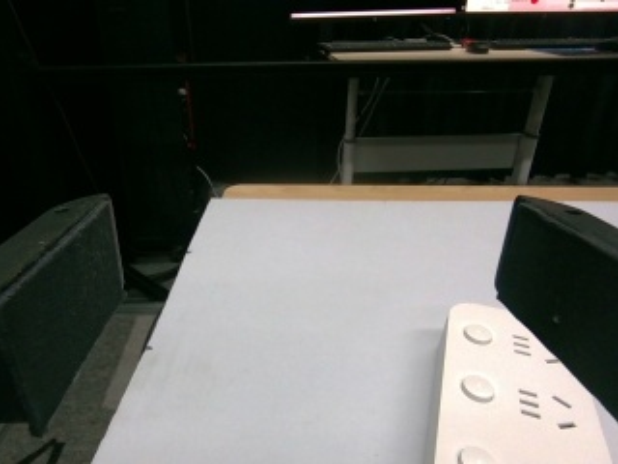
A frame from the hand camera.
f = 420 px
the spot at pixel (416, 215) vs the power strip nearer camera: the power strip
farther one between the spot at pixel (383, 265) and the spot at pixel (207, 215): the spot at pixel (207, 215)
